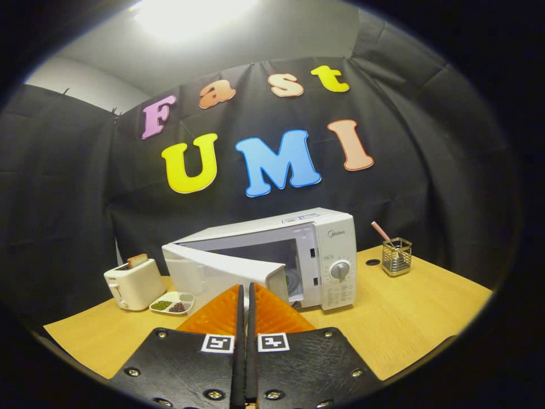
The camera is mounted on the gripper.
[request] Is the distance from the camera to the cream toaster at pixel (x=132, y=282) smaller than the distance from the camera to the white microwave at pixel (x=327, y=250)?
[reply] No.
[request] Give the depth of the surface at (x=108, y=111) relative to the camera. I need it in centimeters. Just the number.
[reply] 79.3
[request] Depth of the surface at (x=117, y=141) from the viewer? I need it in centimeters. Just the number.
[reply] 86.5
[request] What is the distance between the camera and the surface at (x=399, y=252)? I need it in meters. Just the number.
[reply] 0.422
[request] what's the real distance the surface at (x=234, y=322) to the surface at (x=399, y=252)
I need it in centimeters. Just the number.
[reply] 52.1
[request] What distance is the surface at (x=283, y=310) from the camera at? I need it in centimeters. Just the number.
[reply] 9.7
